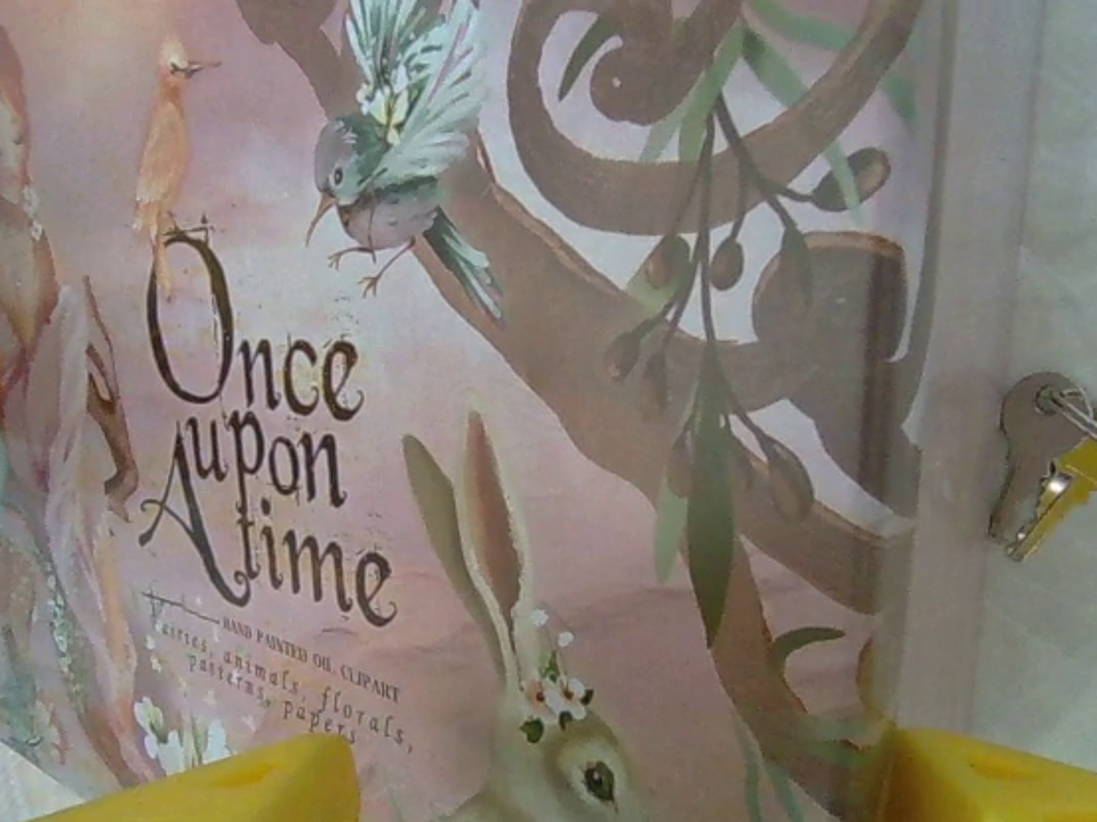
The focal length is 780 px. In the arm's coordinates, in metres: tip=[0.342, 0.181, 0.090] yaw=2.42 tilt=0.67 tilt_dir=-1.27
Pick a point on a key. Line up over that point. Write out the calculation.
Key: pixel (1090, 470)
Spot straight below the gripper: (615, 771)
Offset right in the image ≈ 0.043 m
Offset up in the image ≈ 0.031 m
Image right, in the arm's axes = (cos(yaw), sin(yaw)) = (cos(2.42), sin(2.42)) = (-0.751, 0.661)
Image up, in the arm's axes = (-sin(yaw), cos(yaw)) = (-0.661, -0.751)
Move = offset right × image right + offset up × image up = 0.043 × (-0.751, 0.661) + 0.031 × (-0.661, -0.751) = (-0.053, 0.005) m
Target = tip + move = (0.342, 0.181) + (-0.053, 0.005) = (0.289, 0.186) m
Length of the move = √((-0.053)² + 0.005²) = 0.053 m
Lined up before moving (within 0.02 m)? 0.053 ≥ 0.02, so no
